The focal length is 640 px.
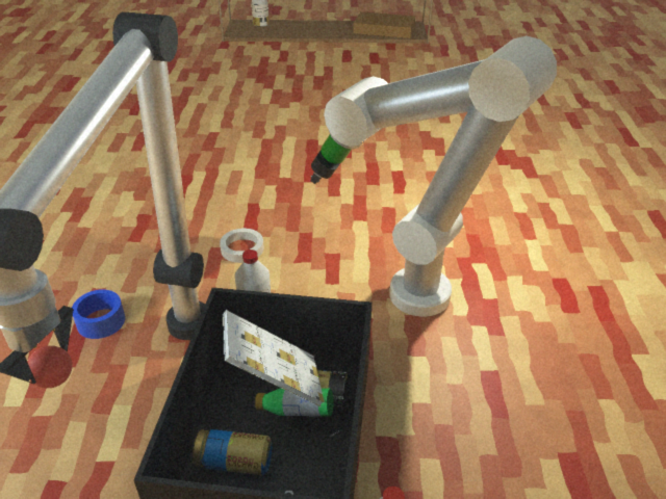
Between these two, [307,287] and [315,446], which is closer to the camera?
[315,446]

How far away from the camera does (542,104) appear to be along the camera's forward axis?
216.2 centimetres

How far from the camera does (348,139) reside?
1.255 metres

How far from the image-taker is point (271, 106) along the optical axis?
84.31 inches

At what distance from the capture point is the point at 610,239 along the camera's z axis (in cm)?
159.0

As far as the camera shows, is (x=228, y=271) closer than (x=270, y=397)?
No

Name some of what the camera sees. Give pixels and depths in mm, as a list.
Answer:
- bottle [293,403]: 1095 mm
- book [271,359]: 1065 mm
- ball [50,366]: 838 mm

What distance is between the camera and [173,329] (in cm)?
130.7

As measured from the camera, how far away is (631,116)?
6.874 ft

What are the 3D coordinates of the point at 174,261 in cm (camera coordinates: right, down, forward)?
(-30.0, 2.3, 121.3)

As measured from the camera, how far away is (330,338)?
4.039 feet

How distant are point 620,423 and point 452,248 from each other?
1.825 feet

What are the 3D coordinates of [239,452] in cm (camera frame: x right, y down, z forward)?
(-15.2, 33.3, 104.8)

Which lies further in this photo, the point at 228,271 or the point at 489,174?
the point at 489,174

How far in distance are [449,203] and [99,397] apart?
75.2 cm

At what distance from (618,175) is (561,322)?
0.669 m

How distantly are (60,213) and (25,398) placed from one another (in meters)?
0.606

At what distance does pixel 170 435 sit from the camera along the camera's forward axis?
100.3cm
